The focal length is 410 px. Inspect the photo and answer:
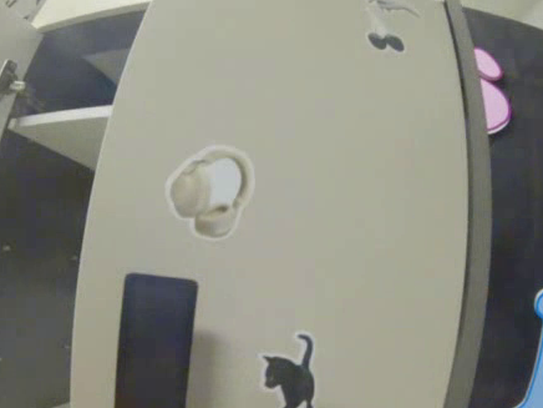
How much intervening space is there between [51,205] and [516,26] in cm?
103.4

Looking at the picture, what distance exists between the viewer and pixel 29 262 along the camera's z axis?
44.7 cm

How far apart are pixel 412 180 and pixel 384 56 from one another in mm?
109

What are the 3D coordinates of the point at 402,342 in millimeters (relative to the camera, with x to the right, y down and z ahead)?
(88, 99, 236)

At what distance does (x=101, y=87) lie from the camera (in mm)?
583

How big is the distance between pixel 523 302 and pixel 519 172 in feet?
0.873

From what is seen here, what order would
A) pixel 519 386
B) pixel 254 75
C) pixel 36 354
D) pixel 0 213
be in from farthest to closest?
1. pixel 519 386
2. pixel 36 354
3. pixel 0 213
4. pixel 254 75

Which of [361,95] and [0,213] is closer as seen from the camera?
[361,95]

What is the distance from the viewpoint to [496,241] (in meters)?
0.618

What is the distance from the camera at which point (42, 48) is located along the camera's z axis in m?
0.425

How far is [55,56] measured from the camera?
1.491 feet

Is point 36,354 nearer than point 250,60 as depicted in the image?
No

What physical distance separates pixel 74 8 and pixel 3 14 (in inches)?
4.12

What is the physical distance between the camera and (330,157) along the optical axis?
23.9 cm

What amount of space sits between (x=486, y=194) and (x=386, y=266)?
122 millimetres

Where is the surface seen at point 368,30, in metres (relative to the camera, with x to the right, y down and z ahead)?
(0.073, -0.153, 0.275)

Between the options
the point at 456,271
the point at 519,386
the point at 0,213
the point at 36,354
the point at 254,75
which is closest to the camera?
the point at 254,75

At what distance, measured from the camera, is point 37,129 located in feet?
1.356

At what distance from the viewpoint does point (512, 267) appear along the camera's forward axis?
1.984 feet

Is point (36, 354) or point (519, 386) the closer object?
point (36, 354)

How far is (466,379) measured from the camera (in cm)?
25.2

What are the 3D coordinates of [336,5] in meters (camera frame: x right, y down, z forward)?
(0.050, -0.175, 0.269)

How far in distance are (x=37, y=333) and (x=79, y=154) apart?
29.0 centimetres
